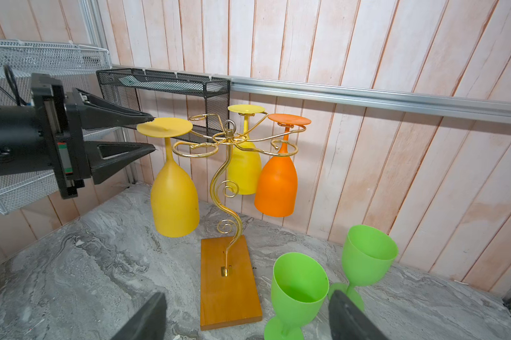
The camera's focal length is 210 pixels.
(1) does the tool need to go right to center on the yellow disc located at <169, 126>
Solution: No
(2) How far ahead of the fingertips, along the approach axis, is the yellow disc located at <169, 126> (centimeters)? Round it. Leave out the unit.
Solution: 24
